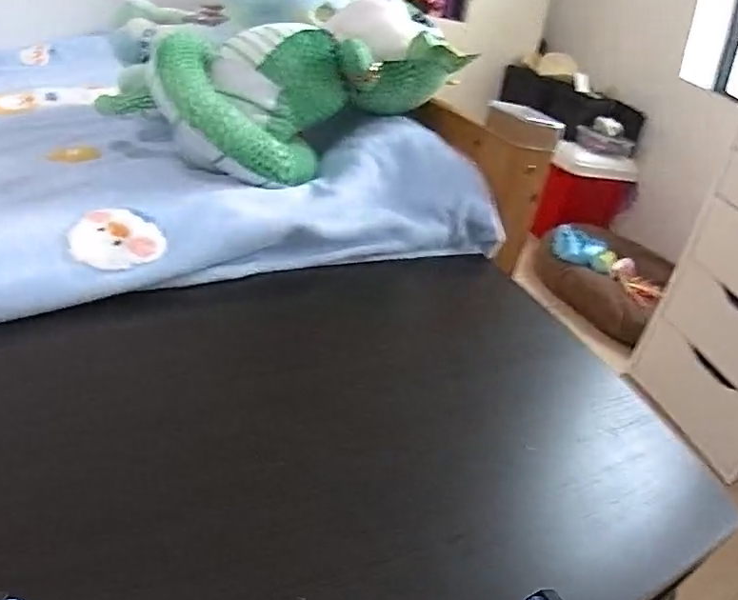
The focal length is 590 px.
As far as I can tell, the point at 325,525 is 30.8 cm from the camera.
The camera sees the point at 334,463 at a depth of 35.0 cm.
The depth of the point at 205,327 is 44.3 cm.
The front-to-back separation from the point at 319,44 back to the point at 657,166 is 107.6 cm.
